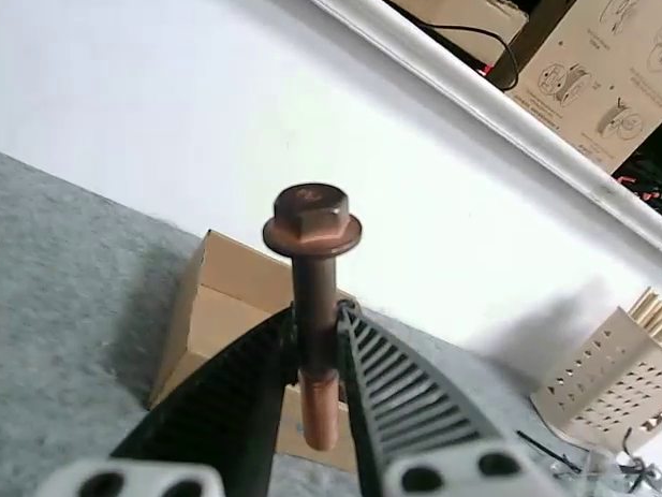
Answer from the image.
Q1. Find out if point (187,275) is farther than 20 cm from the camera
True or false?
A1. true

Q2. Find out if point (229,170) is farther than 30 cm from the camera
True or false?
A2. true

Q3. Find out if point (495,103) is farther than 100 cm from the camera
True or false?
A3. false

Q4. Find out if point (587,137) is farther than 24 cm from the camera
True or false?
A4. true

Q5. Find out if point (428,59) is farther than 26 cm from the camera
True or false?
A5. true

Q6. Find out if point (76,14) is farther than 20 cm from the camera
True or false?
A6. true

